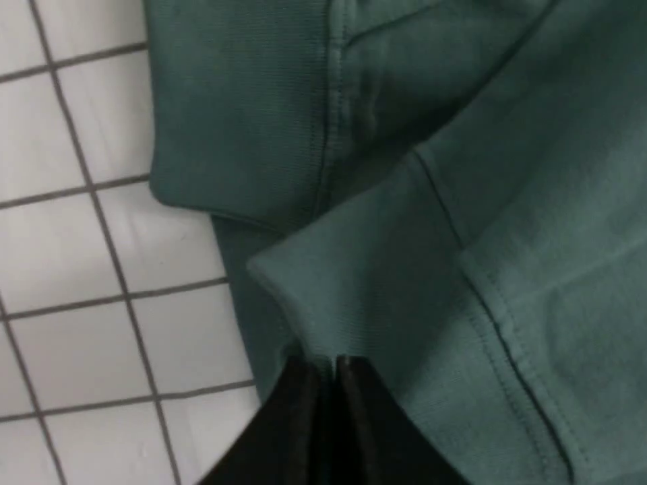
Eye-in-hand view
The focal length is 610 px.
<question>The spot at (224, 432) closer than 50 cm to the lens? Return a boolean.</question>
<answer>True</answer>
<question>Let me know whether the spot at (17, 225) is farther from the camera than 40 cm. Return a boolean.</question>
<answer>False</answer>
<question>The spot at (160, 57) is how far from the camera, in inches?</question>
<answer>The spot at (160, 57) sits about 7.7 in away.</answer>
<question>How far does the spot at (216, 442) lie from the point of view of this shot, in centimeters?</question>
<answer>Maybe 22.8 cm.</answer>
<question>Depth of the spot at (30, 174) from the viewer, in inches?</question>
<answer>Approximately 8.2 in.</answer>
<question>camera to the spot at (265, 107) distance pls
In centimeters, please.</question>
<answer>Around 19.8 cm.</answer>
